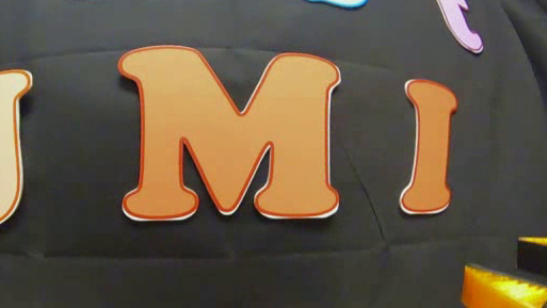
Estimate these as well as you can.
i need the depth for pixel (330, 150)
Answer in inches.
About 26.5 in
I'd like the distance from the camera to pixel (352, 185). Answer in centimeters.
About 68.1 cm
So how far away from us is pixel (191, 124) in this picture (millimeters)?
About 600 mm
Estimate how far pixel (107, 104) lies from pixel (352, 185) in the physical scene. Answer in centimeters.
About 49.9 cm
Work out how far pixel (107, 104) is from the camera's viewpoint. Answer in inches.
About 22.2 in
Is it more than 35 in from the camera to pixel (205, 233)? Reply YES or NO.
NO
